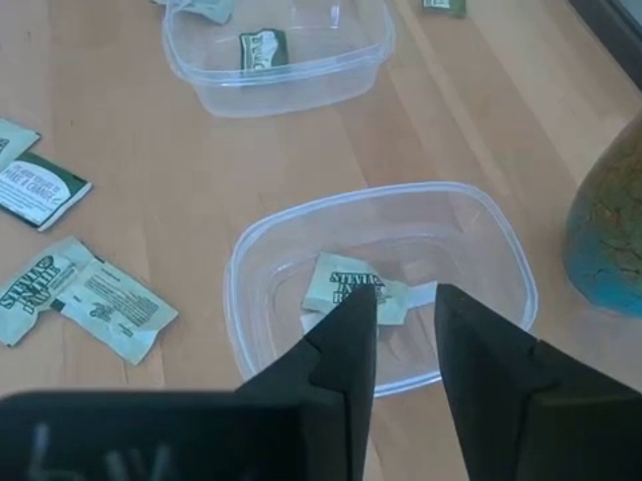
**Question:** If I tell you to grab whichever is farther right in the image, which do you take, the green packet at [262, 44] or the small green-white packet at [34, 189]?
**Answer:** the green packet

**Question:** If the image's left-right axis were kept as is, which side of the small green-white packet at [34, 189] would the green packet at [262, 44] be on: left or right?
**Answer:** right

